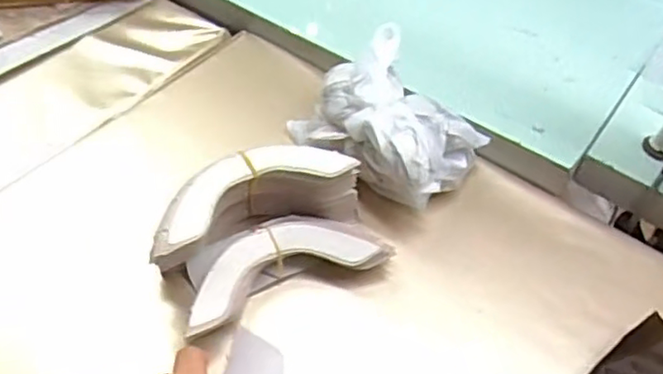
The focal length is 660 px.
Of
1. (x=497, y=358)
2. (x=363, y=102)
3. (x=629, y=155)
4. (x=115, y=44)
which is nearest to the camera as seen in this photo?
(x=497, y=358)

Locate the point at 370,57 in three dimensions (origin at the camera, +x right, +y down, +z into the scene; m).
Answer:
(0.034, -0.113, 0.573)

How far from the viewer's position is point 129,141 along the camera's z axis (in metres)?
0.603

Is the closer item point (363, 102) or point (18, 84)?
point (363, 102)

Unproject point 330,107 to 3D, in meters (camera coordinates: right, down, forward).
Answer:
(-0.001, -0.070, 0.580)

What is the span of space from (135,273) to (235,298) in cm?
10.2

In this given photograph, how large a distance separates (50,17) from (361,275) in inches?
17.96

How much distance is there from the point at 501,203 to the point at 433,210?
6.3 centimetres

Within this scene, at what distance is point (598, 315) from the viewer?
0.519 m

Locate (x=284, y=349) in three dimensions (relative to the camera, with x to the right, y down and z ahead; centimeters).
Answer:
(-3.4, 11.7, 47.3)

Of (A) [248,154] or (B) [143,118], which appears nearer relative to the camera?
(A) [248,154]

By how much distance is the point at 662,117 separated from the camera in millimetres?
634

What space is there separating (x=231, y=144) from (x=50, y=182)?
6.37 inches

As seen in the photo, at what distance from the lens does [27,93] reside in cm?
62.0

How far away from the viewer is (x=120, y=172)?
579 mm

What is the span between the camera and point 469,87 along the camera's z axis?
2.193 ft

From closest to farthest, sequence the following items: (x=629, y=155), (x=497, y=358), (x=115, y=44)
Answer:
(x=497, y=358)
(x=629, y=155)
(x=115, y=44)

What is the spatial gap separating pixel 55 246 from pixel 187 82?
218mm

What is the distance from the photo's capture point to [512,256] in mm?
555

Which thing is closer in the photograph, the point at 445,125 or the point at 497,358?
the point at 497,358

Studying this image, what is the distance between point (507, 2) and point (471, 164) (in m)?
0.276

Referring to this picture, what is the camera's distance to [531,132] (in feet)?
2.044

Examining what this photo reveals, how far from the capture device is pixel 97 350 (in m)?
0.473
